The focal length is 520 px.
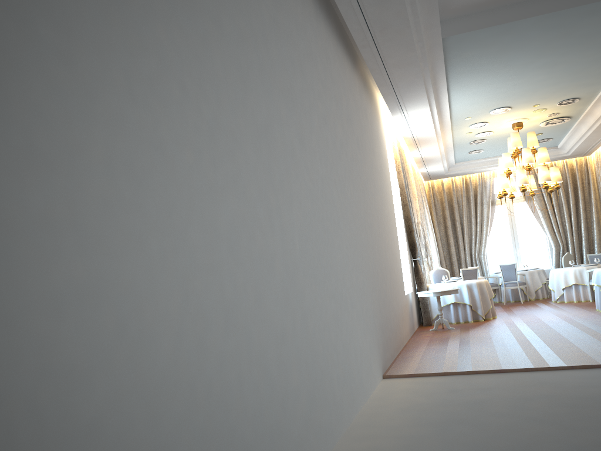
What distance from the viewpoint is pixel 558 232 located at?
15861 millimetres

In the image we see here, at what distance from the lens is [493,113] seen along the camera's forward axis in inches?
432

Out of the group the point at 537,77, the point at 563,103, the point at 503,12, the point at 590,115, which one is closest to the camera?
the point at 503,12

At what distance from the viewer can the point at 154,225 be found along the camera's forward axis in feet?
6.66

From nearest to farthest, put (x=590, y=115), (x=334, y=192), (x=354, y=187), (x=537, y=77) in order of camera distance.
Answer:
1. (x=334, y=192)
2. (x=354, y=187)
3. (x=537, y=77)
4. (x=590, y=115)

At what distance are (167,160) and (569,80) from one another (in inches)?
369

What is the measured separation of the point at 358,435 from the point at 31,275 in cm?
337

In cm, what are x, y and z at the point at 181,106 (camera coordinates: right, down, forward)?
(-54, -54, 237)

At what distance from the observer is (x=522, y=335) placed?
325 inches

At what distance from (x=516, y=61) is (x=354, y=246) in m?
4.77

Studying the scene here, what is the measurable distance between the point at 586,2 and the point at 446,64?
2030 millimetres

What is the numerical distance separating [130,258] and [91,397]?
1.61 ft

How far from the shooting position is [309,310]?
150 inches

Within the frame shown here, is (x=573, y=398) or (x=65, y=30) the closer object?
(x=65, y=30)

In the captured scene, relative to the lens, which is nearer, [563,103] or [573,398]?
[573,398]

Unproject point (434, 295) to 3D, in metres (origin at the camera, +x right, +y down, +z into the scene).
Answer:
(2.55, 1.34, 9.91)

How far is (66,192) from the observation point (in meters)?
1.60

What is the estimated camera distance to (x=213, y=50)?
280 cm

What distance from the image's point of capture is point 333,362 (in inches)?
167

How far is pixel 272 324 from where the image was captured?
3.08 metres

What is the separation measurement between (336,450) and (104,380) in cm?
267

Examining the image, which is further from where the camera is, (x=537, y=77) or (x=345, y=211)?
(x=537, y=77)

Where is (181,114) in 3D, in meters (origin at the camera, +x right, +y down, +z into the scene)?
(-0.54, -0.50, 2.36)
